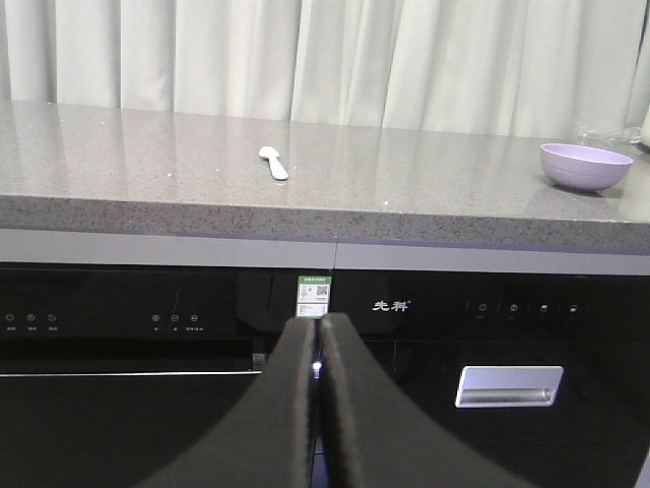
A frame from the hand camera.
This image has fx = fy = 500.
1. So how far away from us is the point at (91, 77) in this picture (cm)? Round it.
113
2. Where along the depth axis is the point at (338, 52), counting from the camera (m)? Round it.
1.18
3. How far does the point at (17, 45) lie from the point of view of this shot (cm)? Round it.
109
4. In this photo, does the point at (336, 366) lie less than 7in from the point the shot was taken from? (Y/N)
Y
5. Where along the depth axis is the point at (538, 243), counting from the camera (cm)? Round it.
67
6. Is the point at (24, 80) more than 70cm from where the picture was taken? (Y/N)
Y
